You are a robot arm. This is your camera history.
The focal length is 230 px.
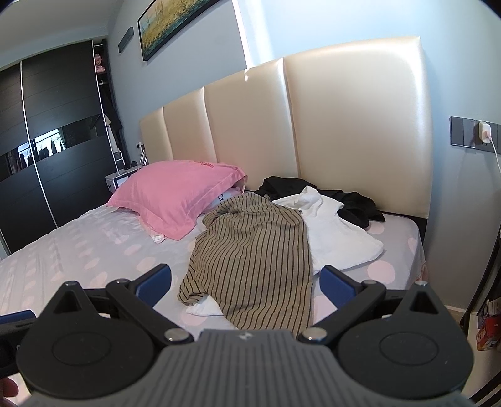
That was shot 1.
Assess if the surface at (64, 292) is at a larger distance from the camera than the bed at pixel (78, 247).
Nope.
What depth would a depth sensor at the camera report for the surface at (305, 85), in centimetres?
60.5 centimetres.
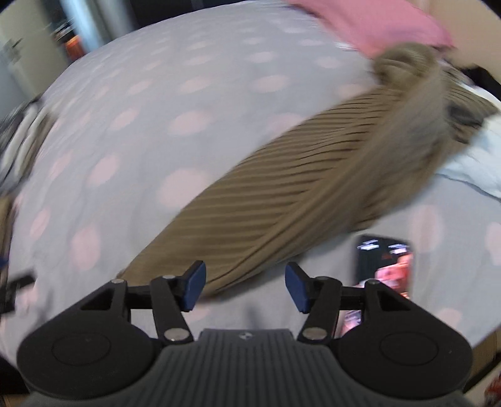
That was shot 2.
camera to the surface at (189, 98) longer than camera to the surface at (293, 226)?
Yep.
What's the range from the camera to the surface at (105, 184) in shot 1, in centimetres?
187.0 centimetres.
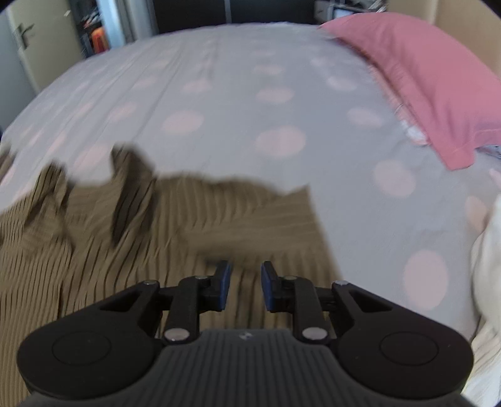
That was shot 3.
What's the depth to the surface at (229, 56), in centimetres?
46.2 centimetres.
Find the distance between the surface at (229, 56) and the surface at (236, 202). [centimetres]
44.2 centimetres.
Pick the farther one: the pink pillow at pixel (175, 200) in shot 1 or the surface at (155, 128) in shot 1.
The surface at (155, 128) in shot 1.
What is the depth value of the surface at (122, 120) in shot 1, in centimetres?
181.1 centimetres.
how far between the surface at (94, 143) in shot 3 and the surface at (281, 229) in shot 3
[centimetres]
31.0 centimetres.
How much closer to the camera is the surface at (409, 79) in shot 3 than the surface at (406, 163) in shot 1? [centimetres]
15.9 centimetres.
